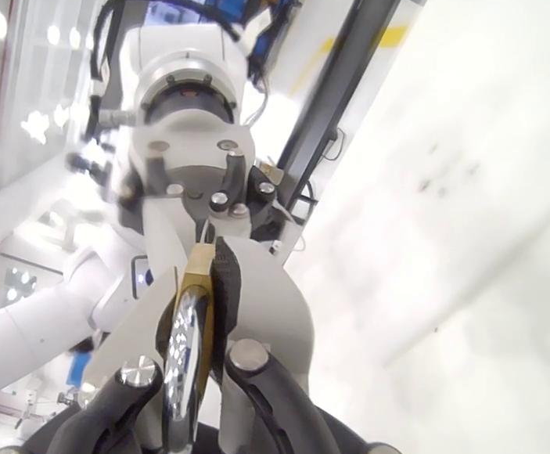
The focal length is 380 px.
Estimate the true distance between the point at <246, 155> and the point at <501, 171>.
Approximately 0.175 m.
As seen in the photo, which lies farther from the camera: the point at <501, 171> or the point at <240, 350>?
The point at <501, 171>.
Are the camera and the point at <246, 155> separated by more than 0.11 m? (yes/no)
Yes.
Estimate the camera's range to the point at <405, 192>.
Approximately 0.367 m.
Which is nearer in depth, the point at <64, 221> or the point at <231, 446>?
The point at <231, 446>.
